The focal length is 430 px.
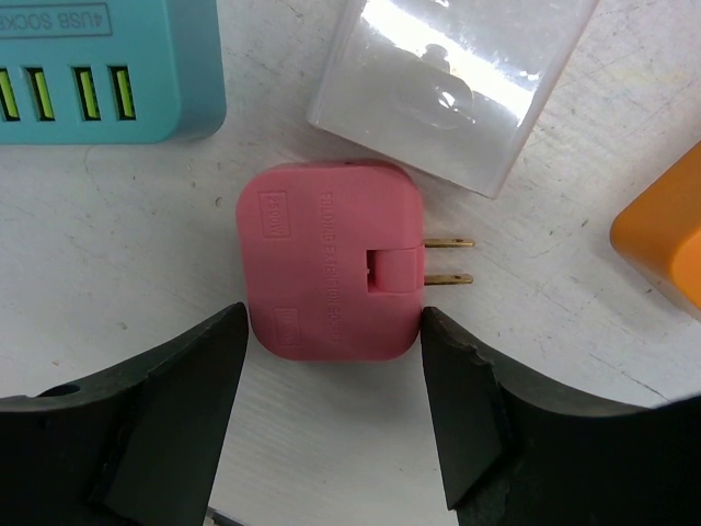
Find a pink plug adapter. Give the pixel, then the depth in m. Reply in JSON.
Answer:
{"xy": [329, 269], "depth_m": 0.133}

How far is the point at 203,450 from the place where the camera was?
0.356ft

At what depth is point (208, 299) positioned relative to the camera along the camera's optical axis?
159 millimetres

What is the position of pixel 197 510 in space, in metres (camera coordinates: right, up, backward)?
(-0.038, -0.059, -0.105)

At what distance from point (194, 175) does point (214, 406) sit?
0.075m

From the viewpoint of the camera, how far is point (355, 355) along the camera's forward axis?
0.469ft

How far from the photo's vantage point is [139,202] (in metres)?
0.147

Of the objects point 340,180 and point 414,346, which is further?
point 414,346

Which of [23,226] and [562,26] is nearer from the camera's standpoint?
[562,26]

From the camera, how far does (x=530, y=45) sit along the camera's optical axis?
0.097m

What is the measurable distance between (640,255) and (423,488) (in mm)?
127

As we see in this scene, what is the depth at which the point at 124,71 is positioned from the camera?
106 mm

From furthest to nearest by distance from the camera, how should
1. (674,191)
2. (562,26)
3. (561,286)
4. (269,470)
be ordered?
(269,470) → (561,286) → (674,191) → (562,26)

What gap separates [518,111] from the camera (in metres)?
0.103

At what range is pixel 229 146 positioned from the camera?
0.138m

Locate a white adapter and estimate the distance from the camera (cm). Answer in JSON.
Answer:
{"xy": [449, 88], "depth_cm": 10.1}

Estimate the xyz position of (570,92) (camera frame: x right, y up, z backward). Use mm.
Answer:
(65, 52, -125)

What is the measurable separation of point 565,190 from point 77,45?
0.463 feet

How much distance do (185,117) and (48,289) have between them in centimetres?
10.2
